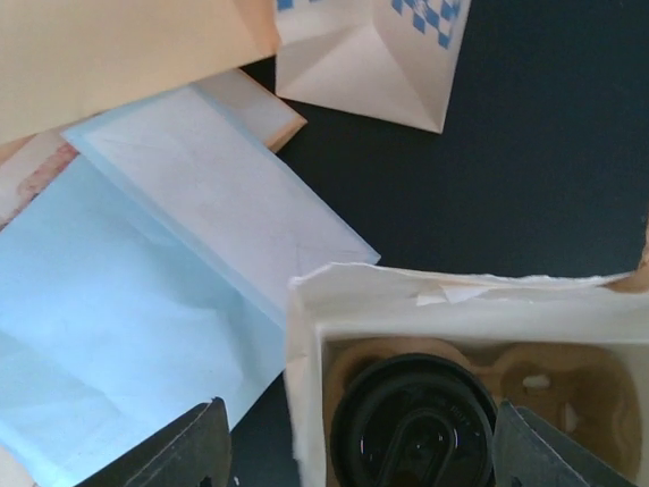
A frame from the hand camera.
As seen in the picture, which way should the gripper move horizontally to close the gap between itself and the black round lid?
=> right
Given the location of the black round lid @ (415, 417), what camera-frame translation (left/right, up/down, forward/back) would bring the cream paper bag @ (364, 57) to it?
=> right by 0.023 m, then down by 0.243 m, then back by 0.142 m
